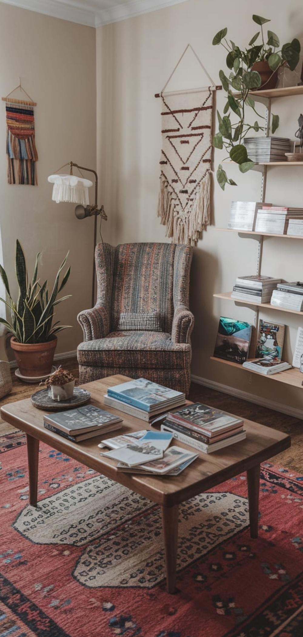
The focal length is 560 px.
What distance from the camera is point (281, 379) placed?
3143 millimetres

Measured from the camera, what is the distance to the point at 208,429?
1949mm

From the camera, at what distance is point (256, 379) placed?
3.66 meters

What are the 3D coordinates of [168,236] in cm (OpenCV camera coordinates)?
(12, -60, 407)

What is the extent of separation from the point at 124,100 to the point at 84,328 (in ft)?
6.16

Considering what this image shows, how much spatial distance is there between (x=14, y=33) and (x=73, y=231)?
1469mm

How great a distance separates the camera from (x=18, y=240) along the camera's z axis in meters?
4.01

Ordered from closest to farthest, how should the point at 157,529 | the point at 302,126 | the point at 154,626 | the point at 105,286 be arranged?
the point at 154,626 → the point at 157,529 → the point at 302,126 → the point at 105,286

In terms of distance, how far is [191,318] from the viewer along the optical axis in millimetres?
3398

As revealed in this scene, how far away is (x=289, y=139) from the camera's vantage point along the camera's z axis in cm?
317

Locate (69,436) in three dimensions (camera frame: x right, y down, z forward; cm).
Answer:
(-30, 43, 202)

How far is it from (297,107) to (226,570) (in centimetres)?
244

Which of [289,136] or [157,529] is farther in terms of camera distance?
[289,136]

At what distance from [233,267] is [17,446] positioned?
1.78 metres

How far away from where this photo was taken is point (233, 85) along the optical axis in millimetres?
3057

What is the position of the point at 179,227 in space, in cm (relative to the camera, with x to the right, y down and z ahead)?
(20, -65, 397)

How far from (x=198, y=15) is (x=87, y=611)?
347 cm

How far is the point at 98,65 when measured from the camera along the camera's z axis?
441 centimetres

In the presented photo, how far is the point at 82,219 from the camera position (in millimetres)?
4562

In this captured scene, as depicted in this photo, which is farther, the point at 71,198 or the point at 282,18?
the point at 71,198

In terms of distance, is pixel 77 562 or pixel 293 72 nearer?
pixel 77 562

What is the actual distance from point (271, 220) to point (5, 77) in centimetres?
219

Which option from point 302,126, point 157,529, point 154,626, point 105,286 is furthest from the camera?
point 105,286
